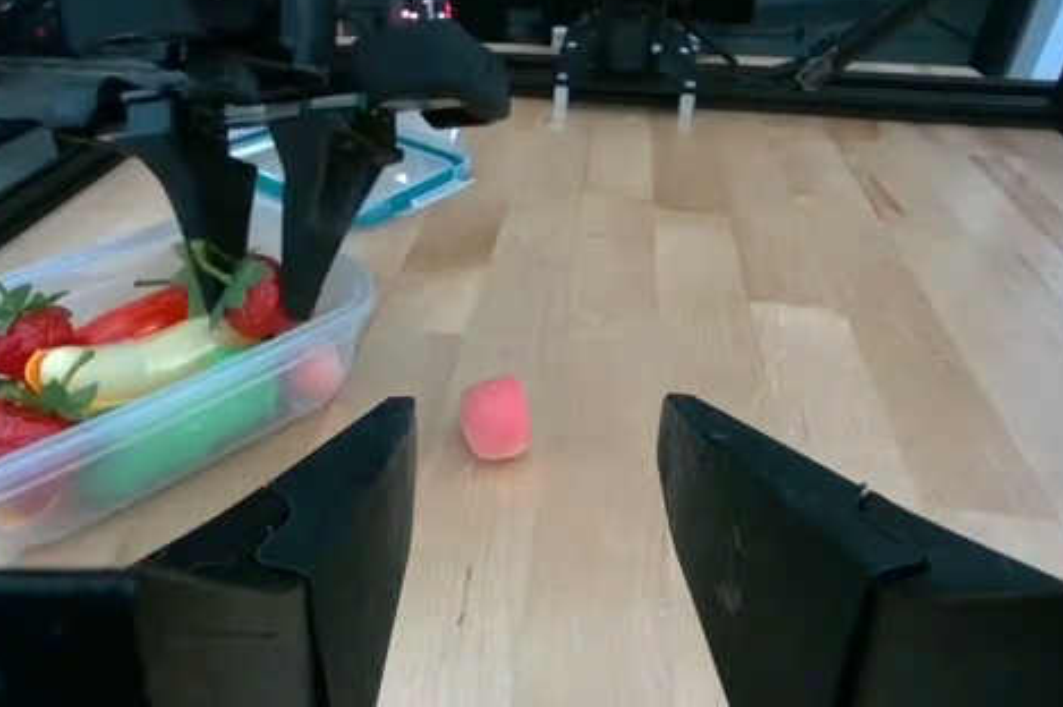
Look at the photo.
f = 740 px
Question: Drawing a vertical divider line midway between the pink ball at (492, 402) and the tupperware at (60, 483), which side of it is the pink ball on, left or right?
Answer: right

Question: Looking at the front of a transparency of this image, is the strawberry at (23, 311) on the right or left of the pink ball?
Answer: left

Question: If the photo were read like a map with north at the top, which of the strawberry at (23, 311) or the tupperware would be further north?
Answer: the strawberry

